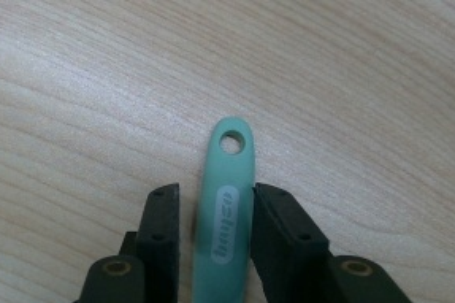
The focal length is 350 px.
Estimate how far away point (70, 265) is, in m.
0.118
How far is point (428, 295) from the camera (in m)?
0.118
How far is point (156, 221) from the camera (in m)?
0.079
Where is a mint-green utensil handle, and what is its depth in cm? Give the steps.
Position in the image: (224, 237)
Opposite edges: (193, 247), (248, 251)
Size in the image = sqrt((248 - 193)^2 + (251 - 247)^2) = 55 px
True size ≈ 1.5 cm
Distance from the camera = focal length * true size / size in the image = 350 * 1.5 / 55 = 9.5 cm
